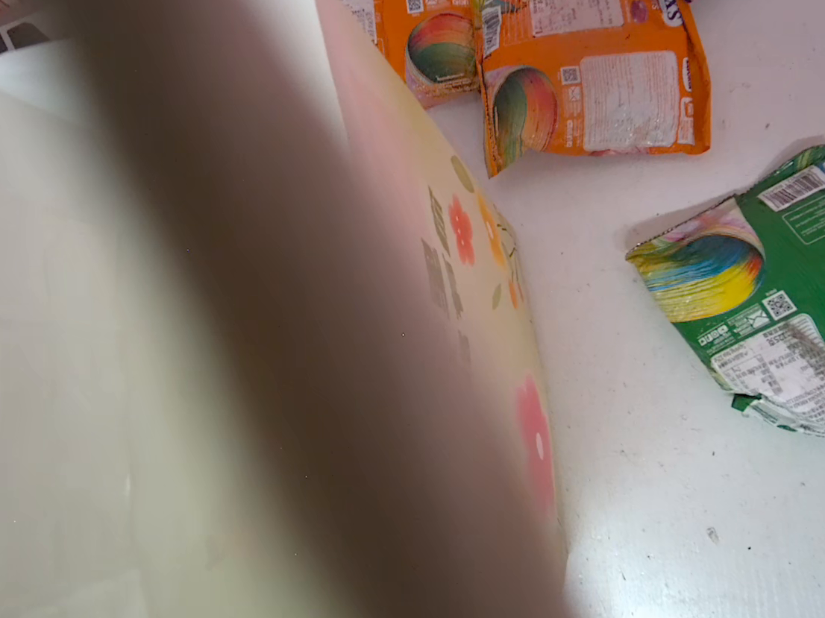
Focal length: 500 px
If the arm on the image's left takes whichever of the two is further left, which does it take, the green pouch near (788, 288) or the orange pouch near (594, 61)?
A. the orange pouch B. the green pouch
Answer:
A
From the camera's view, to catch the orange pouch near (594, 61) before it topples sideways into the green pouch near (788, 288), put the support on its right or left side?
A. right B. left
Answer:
A
